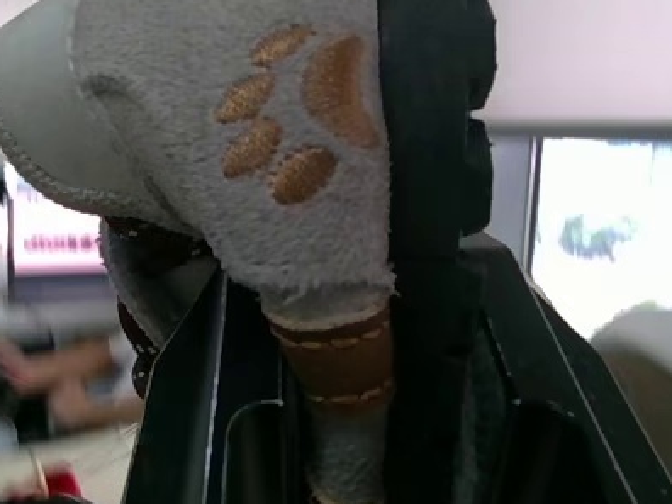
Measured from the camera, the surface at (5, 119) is 3.1 in away.
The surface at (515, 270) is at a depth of 3.1 in.
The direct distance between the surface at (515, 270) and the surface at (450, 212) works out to 0.7 in.
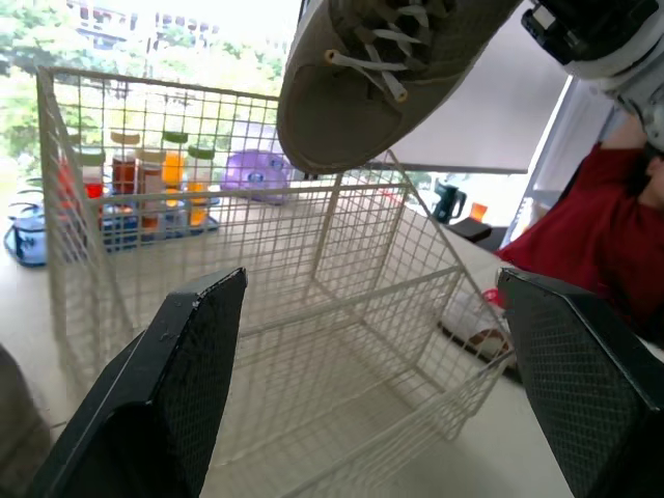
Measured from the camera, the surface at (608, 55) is 10.2 in away.
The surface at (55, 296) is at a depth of 12.1 in.
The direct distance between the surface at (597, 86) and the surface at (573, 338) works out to 11.4 in.
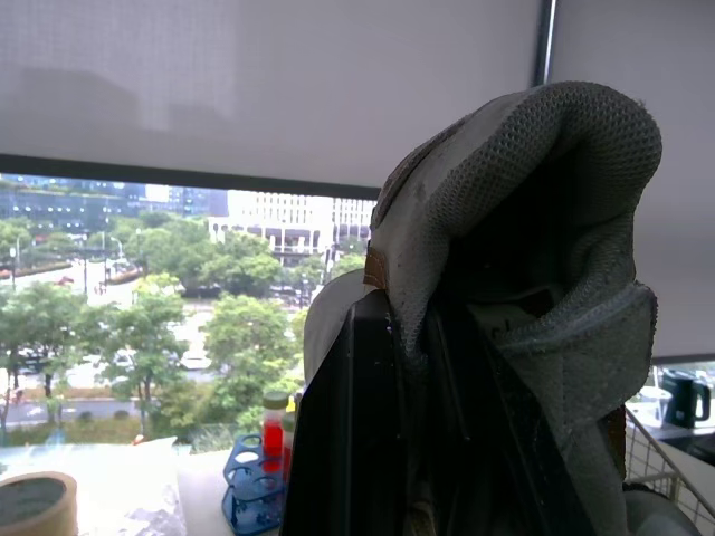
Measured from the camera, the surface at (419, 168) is 3.6 in away.
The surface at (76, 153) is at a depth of 26.7 in.
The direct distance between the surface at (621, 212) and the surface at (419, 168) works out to 1.6 in.
